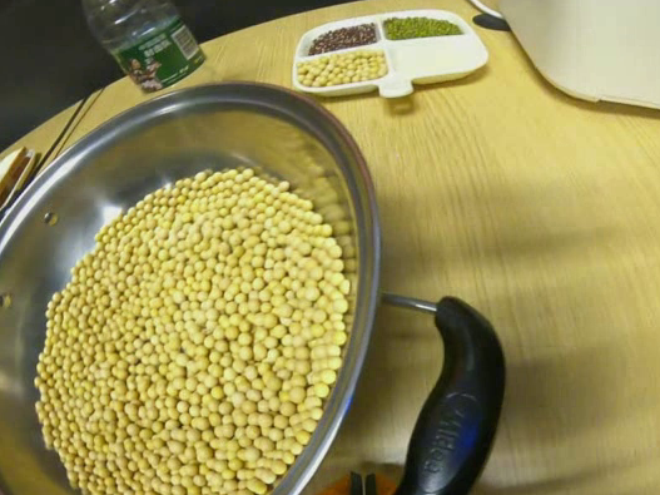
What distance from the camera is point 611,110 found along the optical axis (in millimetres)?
211

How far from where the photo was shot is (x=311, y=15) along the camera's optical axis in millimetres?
437

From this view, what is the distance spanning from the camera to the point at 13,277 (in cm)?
21.0

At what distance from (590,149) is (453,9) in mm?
294

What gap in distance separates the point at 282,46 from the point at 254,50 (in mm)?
37

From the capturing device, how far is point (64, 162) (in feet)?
0.733

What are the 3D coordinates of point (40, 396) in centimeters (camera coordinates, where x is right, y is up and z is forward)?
(-18.1, -9.3, 18.2)

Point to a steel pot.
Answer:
(356, 222)

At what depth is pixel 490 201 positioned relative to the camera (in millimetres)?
190

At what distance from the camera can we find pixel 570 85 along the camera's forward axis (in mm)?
204

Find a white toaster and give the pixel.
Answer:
(606, 9)

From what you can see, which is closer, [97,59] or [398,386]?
[398,386]

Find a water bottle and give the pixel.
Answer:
(137, 21)

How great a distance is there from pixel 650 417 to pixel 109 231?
0.311 metres

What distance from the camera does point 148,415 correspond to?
6.06 inches

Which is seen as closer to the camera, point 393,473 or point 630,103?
point 393,473

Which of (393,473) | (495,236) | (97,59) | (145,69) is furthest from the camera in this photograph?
(97,59)

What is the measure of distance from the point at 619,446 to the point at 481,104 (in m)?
0.235

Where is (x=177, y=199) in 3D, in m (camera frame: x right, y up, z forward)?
(-0.091, 0.035, 0.228)

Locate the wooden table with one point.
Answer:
(656, 322)

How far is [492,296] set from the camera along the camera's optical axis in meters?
0.160
